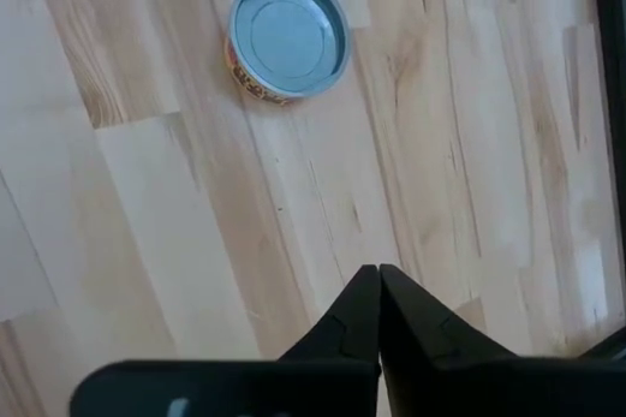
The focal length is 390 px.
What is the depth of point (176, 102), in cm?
21.7
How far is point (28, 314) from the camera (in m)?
0.20
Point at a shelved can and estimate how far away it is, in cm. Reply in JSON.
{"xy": [287, 41], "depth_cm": 21.4}
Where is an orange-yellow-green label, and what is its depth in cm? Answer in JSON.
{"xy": [257, 89], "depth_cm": 21.5}
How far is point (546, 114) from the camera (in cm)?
33.3
